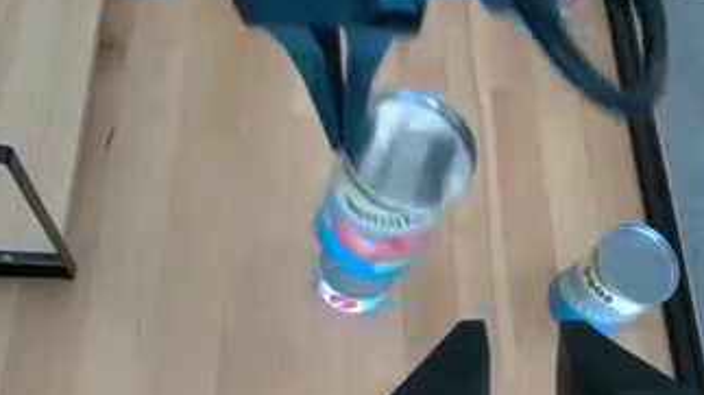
When you look at this picture and think about how far things are from the camera, which would you say is nearer, the spot at (216, 49) or the spot at (689, 160)? Answer in a sentence.
Between the spot at (216, 49) and the spot at (689, 160), the one that comes first in depth is the spot at (216, 49).
quick check: the spot at (378, 232) or the spot at (151, 365) closer to cam? Answer in a sentence.
Of the two, the spot at (378, 232) and the spot at (151, 365), the one nearest the camera is the spot at (378, 232).
Depth reading at the spot at (545, 208)? Roughly is fine. Answer in a sentence.
As far as I can tell, the spot at (545, 208) is 64 cm from the camera.
Find out if the spot at (290, 217) is farther than 46 cm from the camera
True or false?
True
